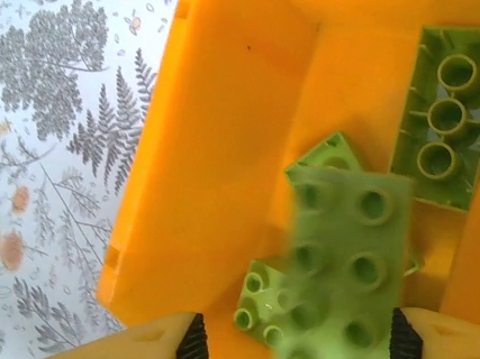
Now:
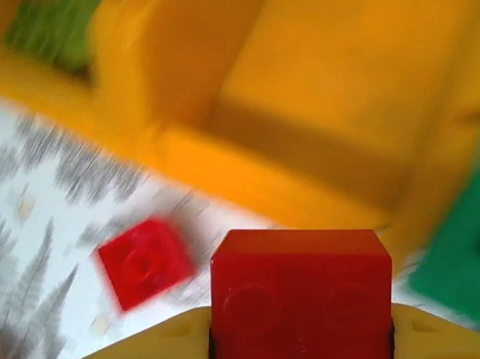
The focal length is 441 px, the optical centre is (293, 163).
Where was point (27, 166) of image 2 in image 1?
out of view
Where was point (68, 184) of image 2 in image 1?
out of view
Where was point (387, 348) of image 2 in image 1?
on the gripper
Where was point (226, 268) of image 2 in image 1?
moved
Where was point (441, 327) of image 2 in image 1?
on the gripper
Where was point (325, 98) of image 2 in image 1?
out of view
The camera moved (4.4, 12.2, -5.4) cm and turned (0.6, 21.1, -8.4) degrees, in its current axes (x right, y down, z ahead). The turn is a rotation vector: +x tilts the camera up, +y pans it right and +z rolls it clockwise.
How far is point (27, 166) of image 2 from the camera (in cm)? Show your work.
Same point in image 1: out of view, so can't triangulate
Depth by eye ≈ 23.0 cm
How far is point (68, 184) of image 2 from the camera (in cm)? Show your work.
Same point in image 1: out of view, so can't triangulate
Depth by eye ≈ 22.5 cm
